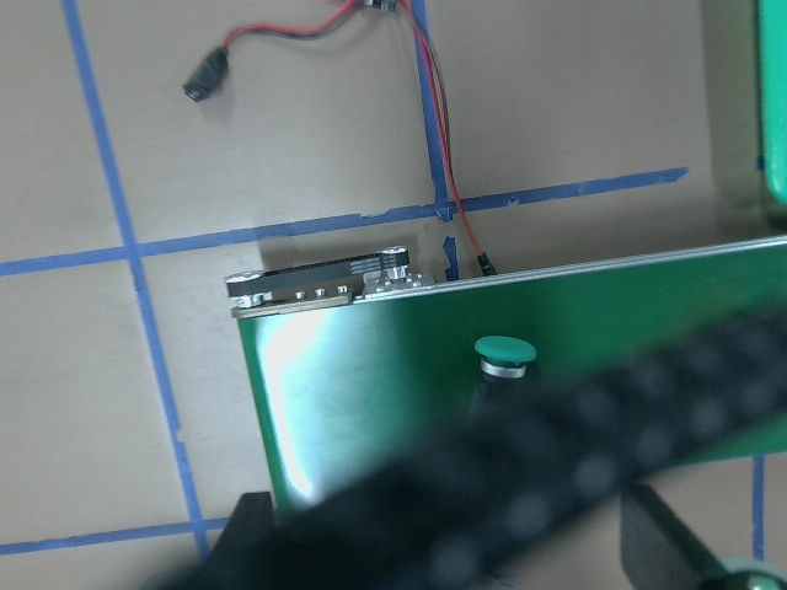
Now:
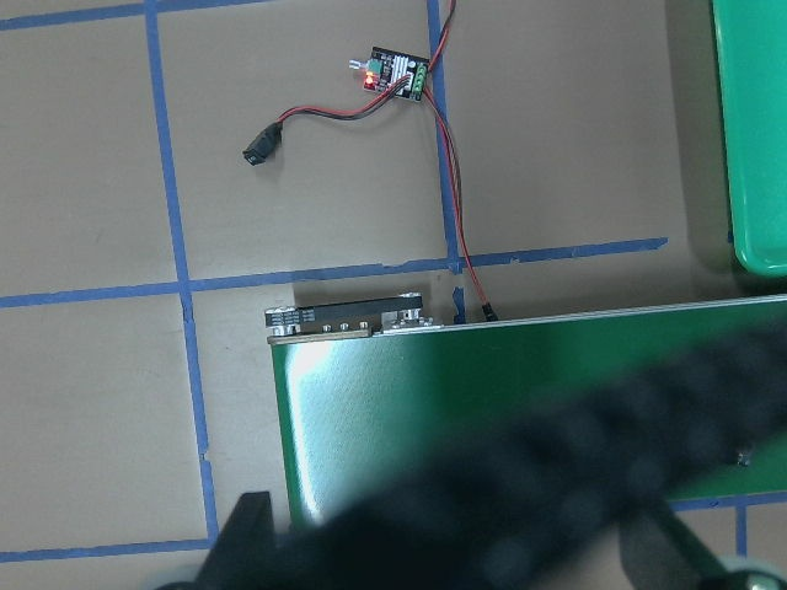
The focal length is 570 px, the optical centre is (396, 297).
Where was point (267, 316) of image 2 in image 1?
[230, 286]
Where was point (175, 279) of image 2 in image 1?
[120, 244]
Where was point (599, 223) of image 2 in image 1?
[610, 153]
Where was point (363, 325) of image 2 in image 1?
[342, 289]
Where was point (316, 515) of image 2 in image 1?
[303, 501]
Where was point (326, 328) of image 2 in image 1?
[299, 296]
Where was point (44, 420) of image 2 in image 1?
out of view
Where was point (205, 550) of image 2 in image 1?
[188, 534]
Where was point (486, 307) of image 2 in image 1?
[481, 259]
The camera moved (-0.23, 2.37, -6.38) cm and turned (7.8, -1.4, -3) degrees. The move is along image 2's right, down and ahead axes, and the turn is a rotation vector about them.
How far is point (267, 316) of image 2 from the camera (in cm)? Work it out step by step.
Match in image 1: (230, 286)
Lens distortion: small
Without the rotation = (230, 286) rotated by (-7.8, 1.4, 3) degrees = (243, 355)
Shift in y = 355 - 316 = 39 px
Pixels from centre = 355 - 297 = 58 px
Depth = (focal length * move down - pixels from centre * move ahead) / shift = (570 * 2.37 - 58 * (-6.38)) / 39 = (1350.9 - (-370.04)) / 39 = 1720.94 / 39 = 44.1 cm
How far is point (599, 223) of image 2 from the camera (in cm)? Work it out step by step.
Match in image 1: (610, 153)
Lens distortion: small
Without the rotation = (610, 153) rotated by (-7.8, 1.4, 3) degrees = (626, 244)
Shift in x = 626 - 599 = 27 px
Pixels from centre = 626 - 396 = 230 px
Depth = (focal length * move right - pixels from centre * move ahead) / shift = (570 * (-0.23) - 230 * (-6.38)) / 27 = (-131.1 - (-1467.4)) / 27 = 1336.3 / 27 = 49.5 cm
